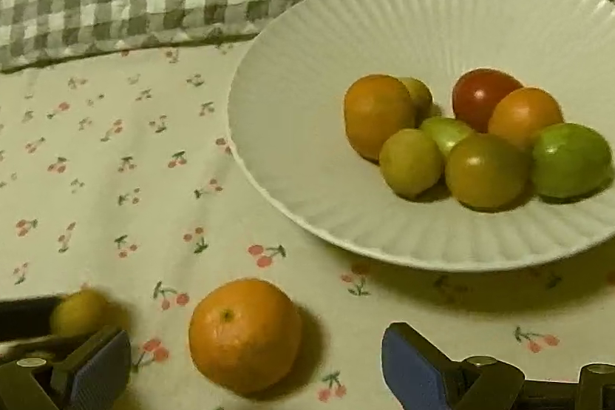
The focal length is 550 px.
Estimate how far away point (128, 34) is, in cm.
38.6
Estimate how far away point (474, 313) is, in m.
0.199
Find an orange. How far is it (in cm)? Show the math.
Location: (245, 334)
Endpoints: (194, 309), (297, 360)
Size in pixels = sqrt((297 - 194)^2 + (360 - 309)^2) = 115 px
Physical size: about 4.2 cm
Distance from the camera = focal length * physical size / size in pixels = 550 * 4.2 / 115 = 20.1 cm
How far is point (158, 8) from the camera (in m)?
0.375
